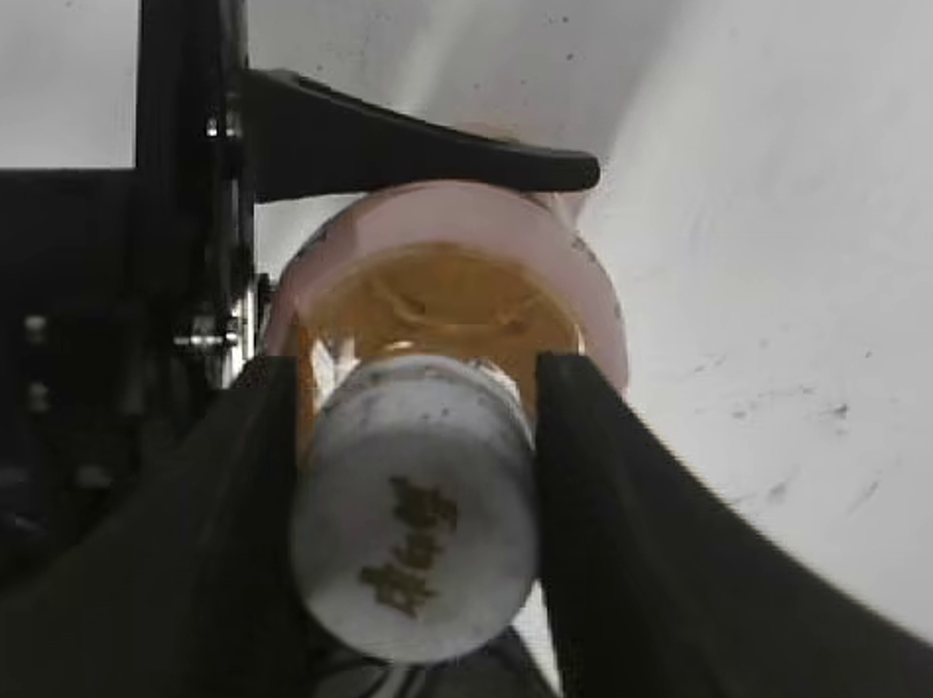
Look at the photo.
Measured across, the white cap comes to 2.7cm.
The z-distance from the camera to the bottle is 14.9cm.
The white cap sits 10.7cm from the camera.
